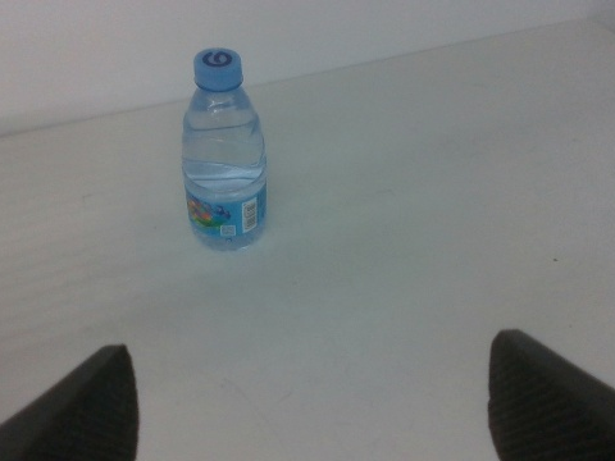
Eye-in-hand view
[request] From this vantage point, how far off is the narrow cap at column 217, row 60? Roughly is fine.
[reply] Roughly 40 centimeters.
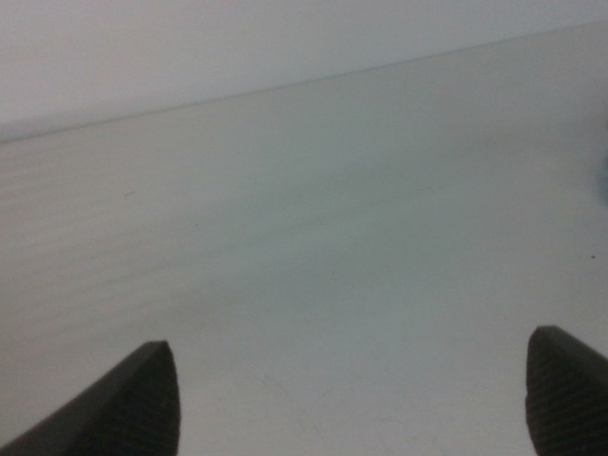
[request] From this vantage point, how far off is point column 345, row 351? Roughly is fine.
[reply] Roughly 42 centimeters.
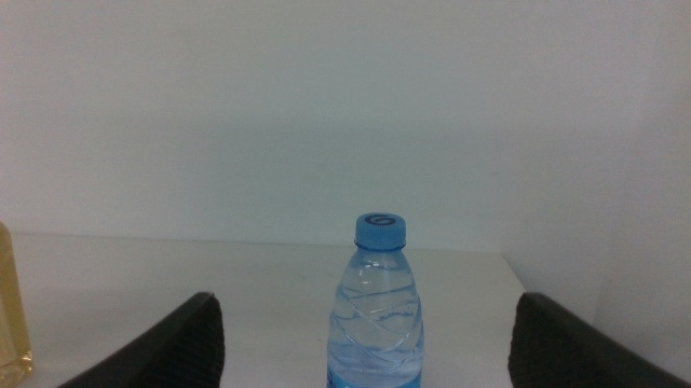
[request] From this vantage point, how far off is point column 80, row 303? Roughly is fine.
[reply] Roughly 51 centimeters.
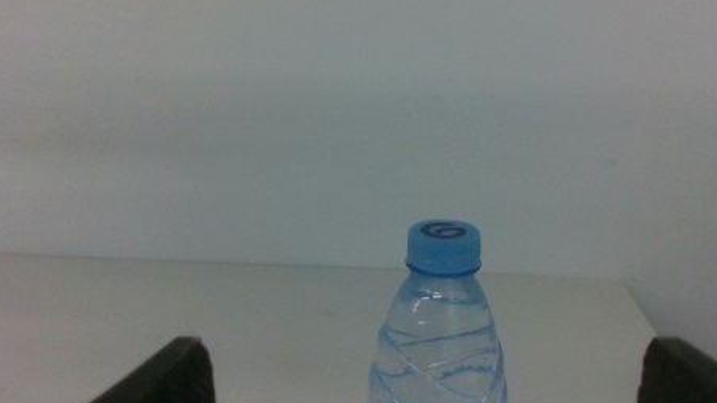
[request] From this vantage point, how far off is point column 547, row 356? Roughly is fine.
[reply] Roughly 52 centimeters.
